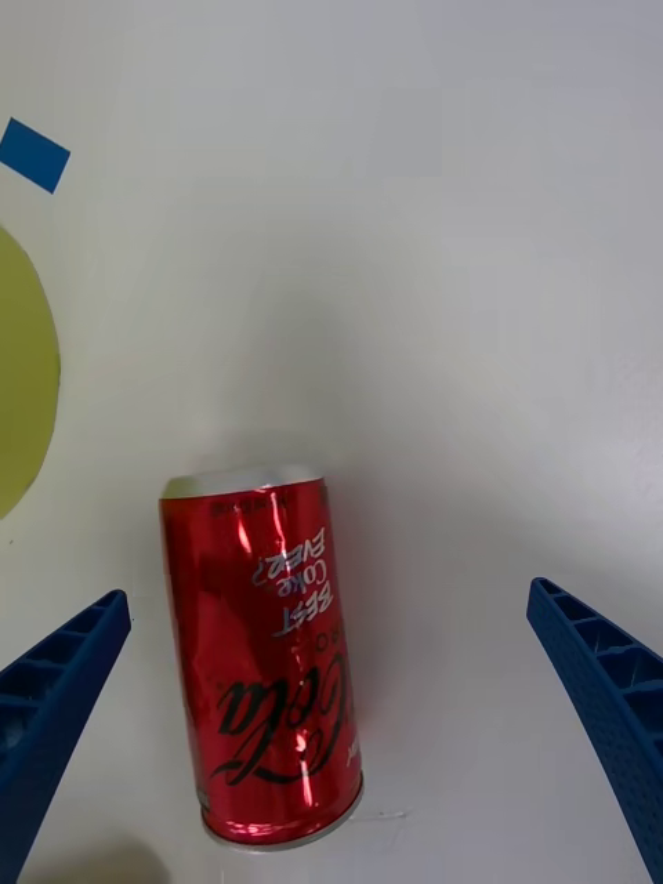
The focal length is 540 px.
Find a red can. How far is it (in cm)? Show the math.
Pixel: (264, 656)
Edges: (239, 472), (286, 846)
Size in pixels = sqrt((286 - 239)^2 + (846 - 472)^2) = 377 px
Actual size: about 10.3 cm
Distance = focal length * actual size / size in pixels = 540 * 10.3 / 377 = 14.8 cm
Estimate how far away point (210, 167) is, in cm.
20.5
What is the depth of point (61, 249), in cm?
22.7
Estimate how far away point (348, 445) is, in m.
0.191
